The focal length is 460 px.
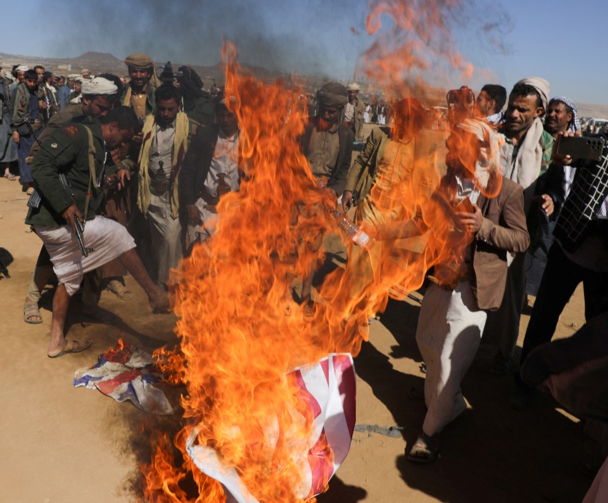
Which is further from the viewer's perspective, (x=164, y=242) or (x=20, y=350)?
(x=164, y=242)

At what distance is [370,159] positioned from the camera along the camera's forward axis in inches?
231

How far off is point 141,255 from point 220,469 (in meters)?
4.95

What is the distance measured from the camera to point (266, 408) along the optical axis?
9.21 feet

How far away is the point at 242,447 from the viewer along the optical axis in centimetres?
271

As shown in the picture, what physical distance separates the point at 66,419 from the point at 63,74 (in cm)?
3938

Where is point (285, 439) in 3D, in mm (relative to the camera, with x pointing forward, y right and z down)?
(2723, -111, 1121)

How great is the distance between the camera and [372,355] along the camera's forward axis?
520cm

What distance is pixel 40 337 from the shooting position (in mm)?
4844

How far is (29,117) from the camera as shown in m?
11.5

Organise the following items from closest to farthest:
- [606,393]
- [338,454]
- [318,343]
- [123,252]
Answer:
1. [606,393]
2. [338,454]
3. [318,343]
4. [123,252]

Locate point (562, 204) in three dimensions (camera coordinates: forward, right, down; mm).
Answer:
(4133, 2337, -420)

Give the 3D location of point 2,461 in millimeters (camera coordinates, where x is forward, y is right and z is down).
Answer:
(3264, -2148, 1497)

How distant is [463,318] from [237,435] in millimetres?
1804

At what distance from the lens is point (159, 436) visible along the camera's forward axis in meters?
3.59

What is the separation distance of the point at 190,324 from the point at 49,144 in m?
2.23

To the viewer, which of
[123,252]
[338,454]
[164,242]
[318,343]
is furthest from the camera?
[164,242]

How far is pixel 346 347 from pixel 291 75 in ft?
9.16

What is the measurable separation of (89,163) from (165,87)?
6.12 feet

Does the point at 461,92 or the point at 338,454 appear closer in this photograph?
the point at 338,454

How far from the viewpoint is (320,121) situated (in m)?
6.18

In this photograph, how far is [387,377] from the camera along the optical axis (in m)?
4.79
